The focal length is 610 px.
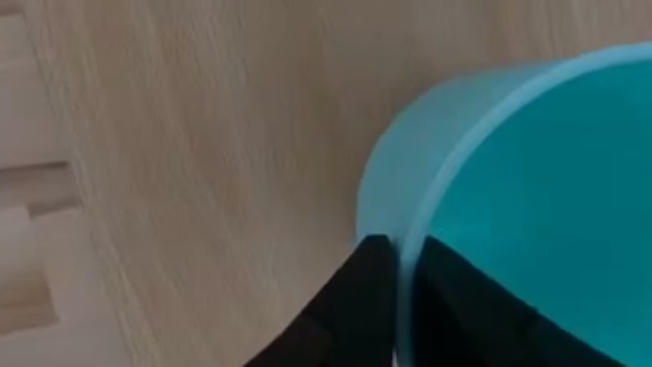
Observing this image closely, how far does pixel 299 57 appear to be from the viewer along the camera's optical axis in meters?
0.18

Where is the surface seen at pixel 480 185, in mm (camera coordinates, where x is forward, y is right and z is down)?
(171, 43, 0)

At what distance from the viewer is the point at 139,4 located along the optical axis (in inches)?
6.86

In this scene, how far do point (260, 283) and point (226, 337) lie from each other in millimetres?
21

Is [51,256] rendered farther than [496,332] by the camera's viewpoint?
Yes

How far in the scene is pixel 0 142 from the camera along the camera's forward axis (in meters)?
0.22

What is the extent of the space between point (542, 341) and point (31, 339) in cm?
22.0

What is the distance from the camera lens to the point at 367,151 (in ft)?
0.61

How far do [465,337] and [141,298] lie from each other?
0.465ft

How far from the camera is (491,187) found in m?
0.17

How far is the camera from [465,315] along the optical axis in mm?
74

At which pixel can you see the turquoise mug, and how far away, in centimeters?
(641, 232), 14.7 centimeters

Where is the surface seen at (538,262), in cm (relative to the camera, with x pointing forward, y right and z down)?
(16.8, 5.9, 2.2)

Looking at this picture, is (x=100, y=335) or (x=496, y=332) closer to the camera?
(x=496, y=332)

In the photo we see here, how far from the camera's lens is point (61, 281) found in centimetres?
23.2

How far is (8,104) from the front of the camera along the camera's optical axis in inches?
8.62

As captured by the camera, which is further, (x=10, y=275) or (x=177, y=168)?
(x=10, y=275)
